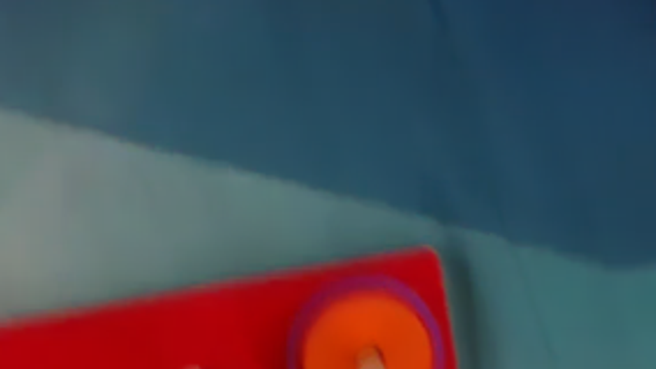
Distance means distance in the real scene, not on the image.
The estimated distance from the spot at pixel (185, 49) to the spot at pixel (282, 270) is eight centimetres.
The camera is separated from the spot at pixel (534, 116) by thirty-six centimetres.
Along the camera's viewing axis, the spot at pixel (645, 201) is thirty-six centimetres out.
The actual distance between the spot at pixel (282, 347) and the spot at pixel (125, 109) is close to ten centimetres.
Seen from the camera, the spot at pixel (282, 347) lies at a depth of thirty-five centimetres.
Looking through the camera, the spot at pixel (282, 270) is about thirty-six centimetres away.
